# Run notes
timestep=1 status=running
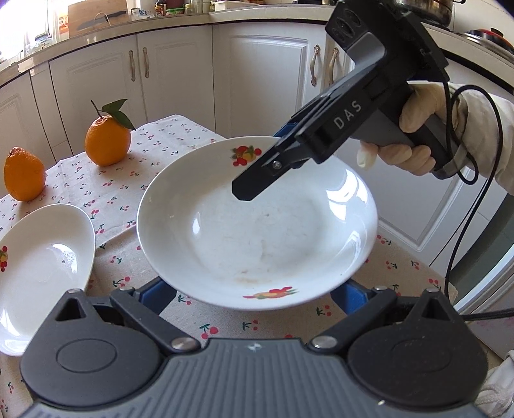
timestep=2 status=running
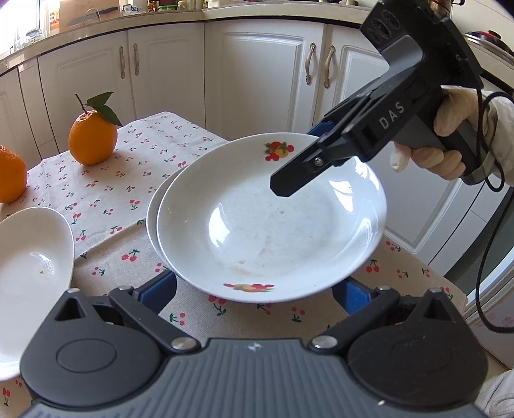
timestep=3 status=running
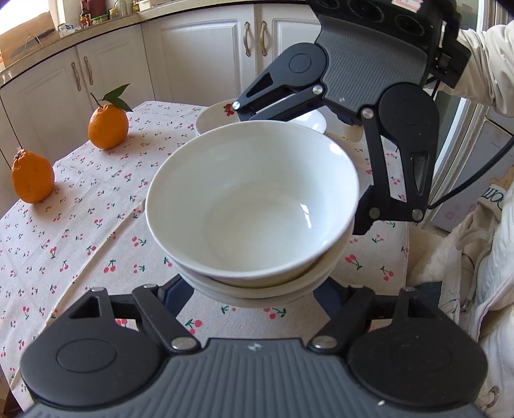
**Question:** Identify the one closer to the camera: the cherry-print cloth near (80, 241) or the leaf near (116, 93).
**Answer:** cherry-print cloth

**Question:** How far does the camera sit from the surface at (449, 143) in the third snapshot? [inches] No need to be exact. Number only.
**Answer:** 18

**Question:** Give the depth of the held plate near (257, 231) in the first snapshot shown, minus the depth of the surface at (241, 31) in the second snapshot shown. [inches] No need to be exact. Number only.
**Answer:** -22

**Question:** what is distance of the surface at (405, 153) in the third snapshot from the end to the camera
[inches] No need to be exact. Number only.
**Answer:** 6

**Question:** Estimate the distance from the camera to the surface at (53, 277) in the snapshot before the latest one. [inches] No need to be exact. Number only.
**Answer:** 6

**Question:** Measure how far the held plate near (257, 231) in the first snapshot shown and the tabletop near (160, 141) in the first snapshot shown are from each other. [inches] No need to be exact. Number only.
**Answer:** 12

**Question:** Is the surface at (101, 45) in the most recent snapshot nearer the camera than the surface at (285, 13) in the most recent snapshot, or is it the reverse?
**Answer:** surface at (285, 13) in the most recent snapshot

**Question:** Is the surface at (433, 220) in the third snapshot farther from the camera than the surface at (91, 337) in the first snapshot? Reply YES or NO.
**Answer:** YES.

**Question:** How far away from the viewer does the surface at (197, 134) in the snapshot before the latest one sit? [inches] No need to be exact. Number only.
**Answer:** 15

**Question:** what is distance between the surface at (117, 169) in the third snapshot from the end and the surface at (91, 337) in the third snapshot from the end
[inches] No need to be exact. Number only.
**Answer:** 13

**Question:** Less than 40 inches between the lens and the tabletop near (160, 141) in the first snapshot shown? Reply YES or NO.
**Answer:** YES.

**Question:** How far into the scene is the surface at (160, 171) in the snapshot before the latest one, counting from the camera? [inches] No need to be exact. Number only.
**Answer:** 11

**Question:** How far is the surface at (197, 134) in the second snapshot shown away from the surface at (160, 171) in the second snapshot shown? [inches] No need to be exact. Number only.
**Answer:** 5

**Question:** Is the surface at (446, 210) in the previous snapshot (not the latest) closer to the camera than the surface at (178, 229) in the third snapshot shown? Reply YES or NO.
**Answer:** NO.

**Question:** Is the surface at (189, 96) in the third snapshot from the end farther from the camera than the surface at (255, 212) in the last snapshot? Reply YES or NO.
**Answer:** YES.

